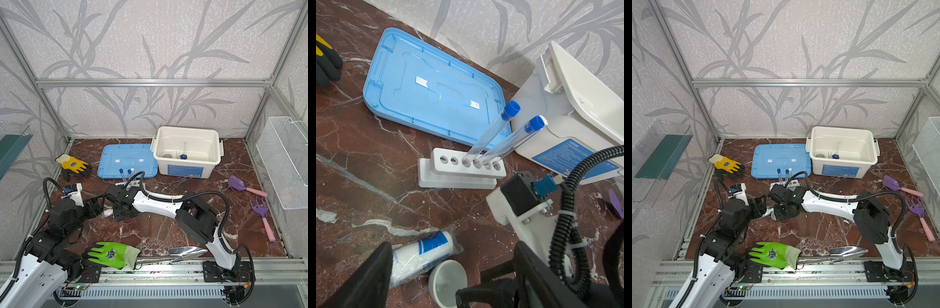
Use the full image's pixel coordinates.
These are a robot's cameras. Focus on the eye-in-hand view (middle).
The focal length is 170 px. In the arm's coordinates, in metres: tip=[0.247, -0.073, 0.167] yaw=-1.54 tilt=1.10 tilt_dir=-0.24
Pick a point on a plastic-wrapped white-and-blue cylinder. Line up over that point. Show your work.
Plastic-wrapped white-and-blue cylinder: at (424, 251)
Going straight down, the gripper lands at: (389, 264)
Error right in the image ≈ 0.032 m
Error up in the image ≈ 0.011 m
Image right, in the arm's axes = (cos(yaw), sin(yaw)) = (cos(-1.54), sin(-1.54)) = (0.031, -1.000)
Image up, in the arm's axes = (-sin(yaw), cos(yaw)) = (1.000, 0.031)
Move = error right × image right + error up × image up = 0.032 × (0.031, -1.000) + 0.011 × (1.000, 0.031) = (0.012, -0.032) m
Target = tip + move = (0.247, -0.073) + (0.012, -0.032) = (0.259, -0.105) m
Length of the move = √(0.012² + (-0.032)²) = 0.034 m
Already lined up (within 0.02 m)? 0.034 ≥ 0.02, so no
